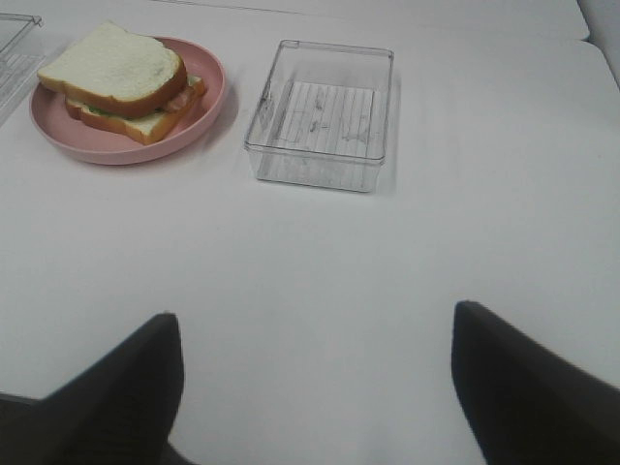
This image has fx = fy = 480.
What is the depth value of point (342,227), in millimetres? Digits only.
447
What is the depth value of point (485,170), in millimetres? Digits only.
496
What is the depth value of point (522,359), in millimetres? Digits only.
89
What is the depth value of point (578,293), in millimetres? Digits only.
403
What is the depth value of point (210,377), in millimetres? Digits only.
355
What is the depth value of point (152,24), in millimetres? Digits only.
671
